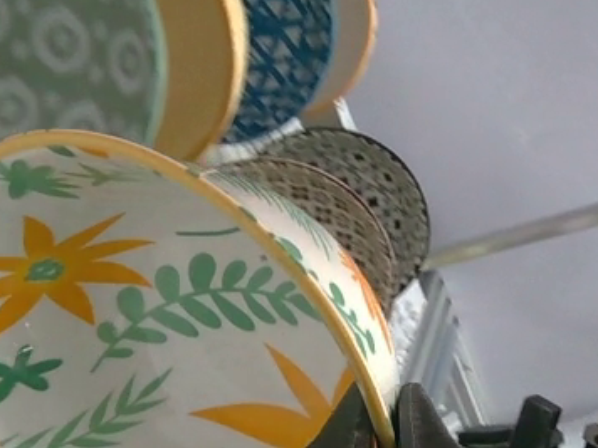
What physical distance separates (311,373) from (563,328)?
709 mm

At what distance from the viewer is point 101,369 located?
17.6 cm

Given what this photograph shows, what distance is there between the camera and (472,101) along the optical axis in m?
0.70

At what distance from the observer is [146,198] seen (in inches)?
6.06

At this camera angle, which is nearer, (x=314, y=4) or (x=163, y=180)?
(x=163, y=180)

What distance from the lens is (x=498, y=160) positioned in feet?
2.36

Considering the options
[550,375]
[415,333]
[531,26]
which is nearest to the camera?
[531,26]

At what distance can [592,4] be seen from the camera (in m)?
0.62

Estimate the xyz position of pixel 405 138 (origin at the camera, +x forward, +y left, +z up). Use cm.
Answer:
(74.4, -12.2, 9.6)

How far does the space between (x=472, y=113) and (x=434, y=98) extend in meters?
0.04

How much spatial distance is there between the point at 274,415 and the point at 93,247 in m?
0.06

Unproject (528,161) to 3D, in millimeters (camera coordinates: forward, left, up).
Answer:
(707, -254, 70)

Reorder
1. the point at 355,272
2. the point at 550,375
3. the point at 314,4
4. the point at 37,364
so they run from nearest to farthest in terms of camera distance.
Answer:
the point at 355,272 < the point at 37,364 < the point at 314,4 < the point at 550,375

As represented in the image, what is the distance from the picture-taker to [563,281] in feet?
2.47

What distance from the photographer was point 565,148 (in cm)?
68.6

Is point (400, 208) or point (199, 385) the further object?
point (400, 208)

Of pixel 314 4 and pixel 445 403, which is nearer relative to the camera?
pixel 314 4

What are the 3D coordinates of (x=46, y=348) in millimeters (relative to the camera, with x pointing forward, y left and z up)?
(172, 63, -32)

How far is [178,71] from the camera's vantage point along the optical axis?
0.24 m

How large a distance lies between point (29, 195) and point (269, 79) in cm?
19.3

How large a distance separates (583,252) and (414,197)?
454 millimetres

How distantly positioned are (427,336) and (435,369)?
4.1cm

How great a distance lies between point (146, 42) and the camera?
21.3 centimetres
